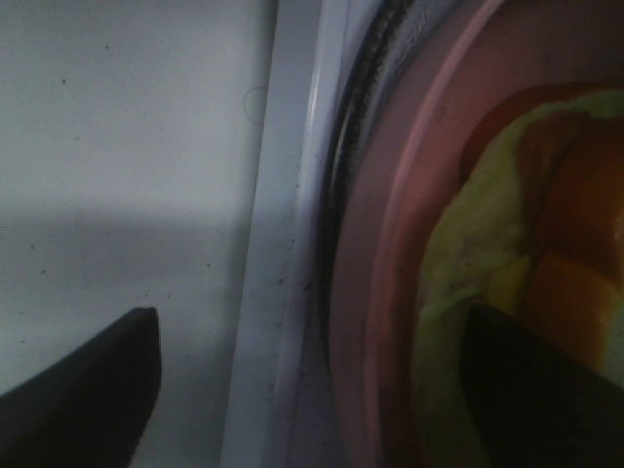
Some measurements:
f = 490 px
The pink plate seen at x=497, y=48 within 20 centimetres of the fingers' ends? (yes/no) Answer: Yes
